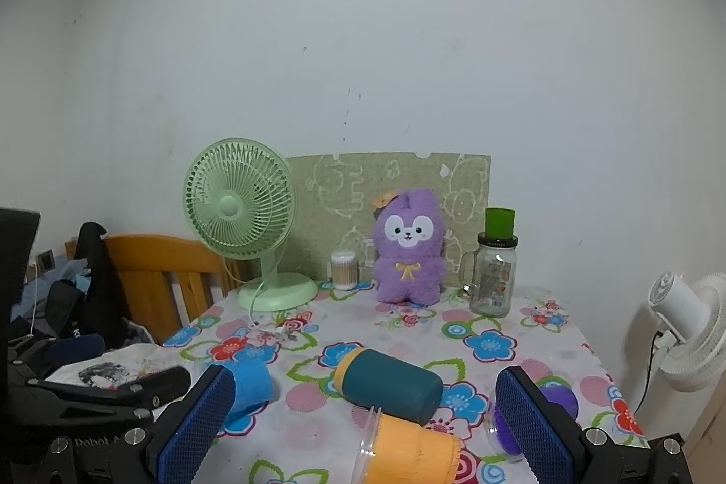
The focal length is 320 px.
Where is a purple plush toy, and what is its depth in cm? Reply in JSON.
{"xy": [408, 234], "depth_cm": 57.5}
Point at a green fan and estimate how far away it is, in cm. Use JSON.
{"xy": [240, 192], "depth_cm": 47.4}
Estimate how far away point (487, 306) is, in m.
0.523
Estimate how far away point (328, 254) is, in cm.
71.3
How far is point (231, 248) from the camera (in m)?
0.522
